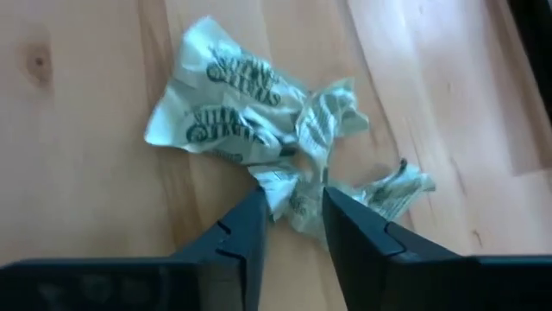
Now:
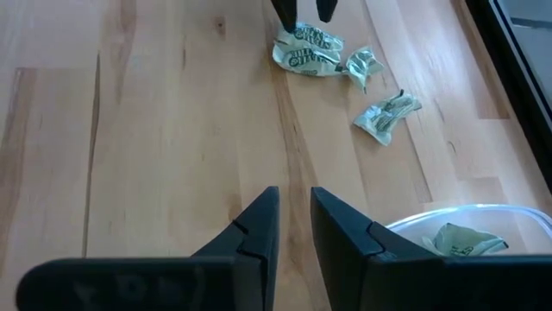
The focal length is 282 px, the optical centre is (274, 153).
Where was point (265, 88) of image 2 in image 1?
[143, 200]
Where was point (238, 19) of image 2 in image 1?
[82, 44]
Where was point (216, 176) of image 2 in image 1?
out of view
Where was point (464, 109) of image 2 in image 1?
[494, 165]
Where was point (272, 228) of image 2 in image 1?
on the gripper
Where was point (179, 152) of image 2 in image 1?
out of view
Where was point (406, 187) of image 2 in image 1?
out of view
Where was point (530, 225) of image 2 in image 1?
out of view
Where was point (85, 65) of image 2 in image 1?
out of view
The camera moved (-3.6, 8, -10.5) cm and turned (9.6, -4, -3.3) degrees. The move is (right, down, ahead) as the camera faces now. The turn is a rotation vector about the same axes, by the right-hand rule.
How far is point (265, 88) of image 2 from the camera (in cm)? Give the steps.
Match in image 1: (143, 200)
Lens distortion: small
With the camera's turn undone = (143, 200) rotated by (-9.6, 4, 3.3) degrees = (158, 241)
Disparity in y = 241 - 88 = 153 px
Pixels from centre = 241 - 153 = 88 px
Depth = (focal length * move down - pixels from centre * move ahead) / disparity = (282 * 8 - 88 * (-10.5)) / 153 = (2256 - (-924)) / 153 = 3180 / 153 = 20.8 cm
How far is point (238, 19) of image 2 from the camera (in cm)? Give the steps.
Match in image 1: (82, 44)
Lens distortion: small
With the camera's turn undone = (82, 44) rotated by (-9.6, 4, 3.3) degrees = (123, 90)
Disparity in x = 123 - 238 = -115 px
Pixels from centre = 123 - 274 = -151 px
Depth = (focal length * move right - pixels from centre * move ahead) / disparity = (282 * (-3.6) - (-151) * (-10.5)) / (-115) = (-1015.2 - 1585.5) / (-115) = -2600.7 / (-115) = 22.6 cm
